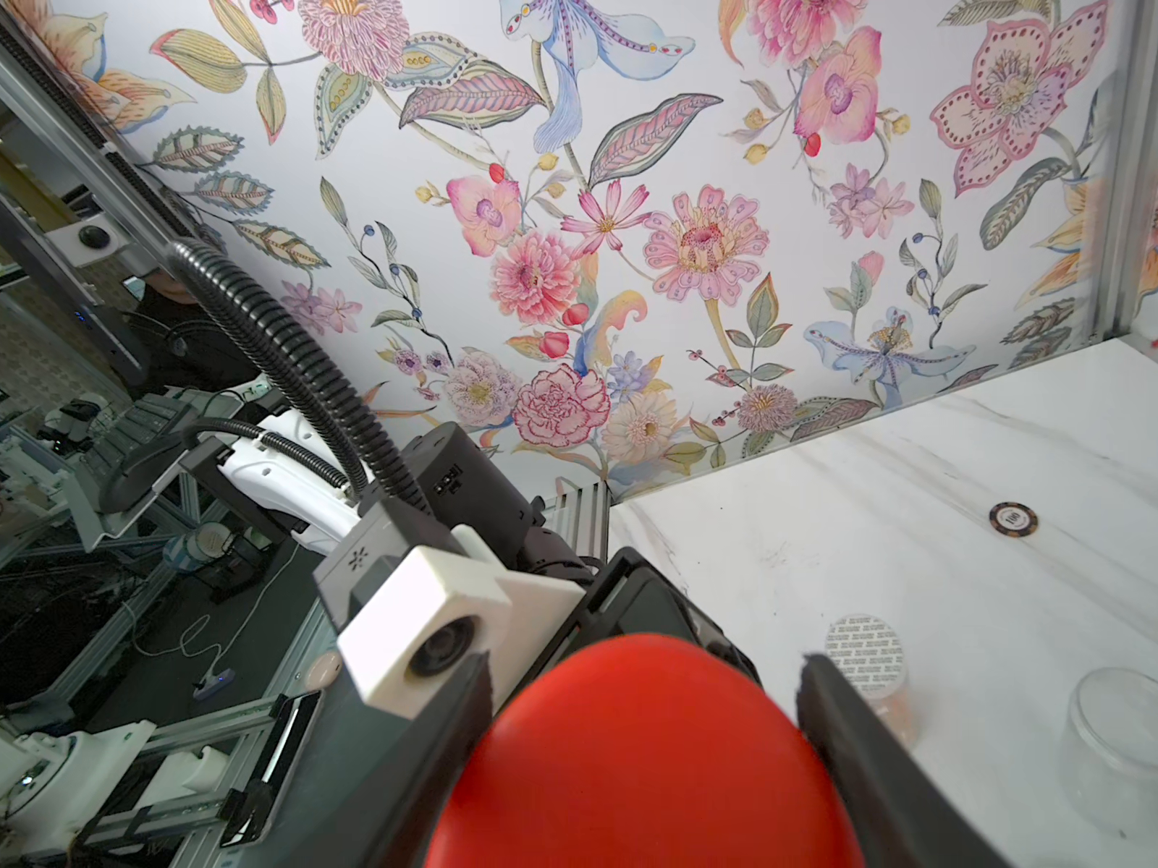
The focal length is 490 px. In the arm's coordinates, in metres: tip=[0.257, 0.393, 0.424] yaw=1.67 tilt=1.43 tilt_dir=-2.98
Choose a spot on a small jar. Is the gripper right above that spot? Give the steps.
Small jar: at (860, 640)
Going straight down, the gripper lands at: (648, 692)
Offset right in the image ~ 0.061 m
Offset up in the image ~ 0.161 m
Image right, in the arm's axes = (cos(yaw), sin(yaw)) = (cos(1.67), sin(1.67)) = (-0.099, 0.995)
Image up, in the arm's axes = (-sin(yaw), cos(yaw)) = (-0.995, -0.099)
Move = offset right * image right + offset up * image up = 0.061 * (-0.099, 0.995) + 0.161 * (-0.995, -0.099) = (-0.166, 0.045) m
Goal = tip + move = (0.257, 0.393) + (-0.166, 0.045) = (0.091, 0.438) m
Distance to move = sqrt((-0.166)**2 + 0.045**2) = 0.172 m
Lined up (within 0.02 m)? 0.172 >= 0.02, so no
